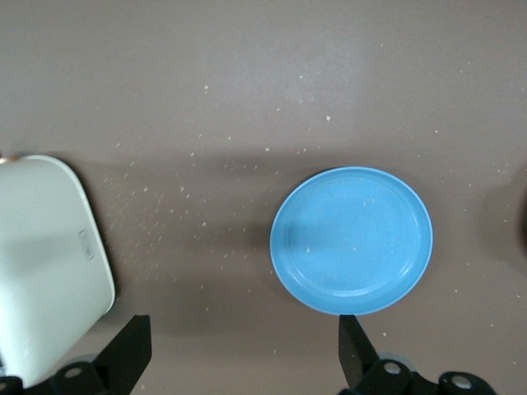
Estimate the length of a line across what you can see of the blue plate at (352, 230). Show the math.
True size ≈ 19.7 cm
Edge pixels: (270, 241), (431, 241)
Size in the image = 431 - 270 = 161 px
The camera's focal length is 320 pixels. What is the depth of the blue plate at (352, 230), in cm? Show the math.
Distance = focal length × true size / size in the image = 320 × 19.7 / 161 = 39.2 cm
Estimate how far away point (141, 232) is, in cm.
43.0
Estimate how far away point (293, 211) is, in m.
0.397
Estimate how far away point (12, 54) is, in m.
0.374
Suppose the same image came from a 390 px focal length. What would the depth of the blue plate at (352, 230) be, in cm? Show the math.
Distance = focal length × true size / size in the image = 390 × 19.7 / 161 = 47.7 cm
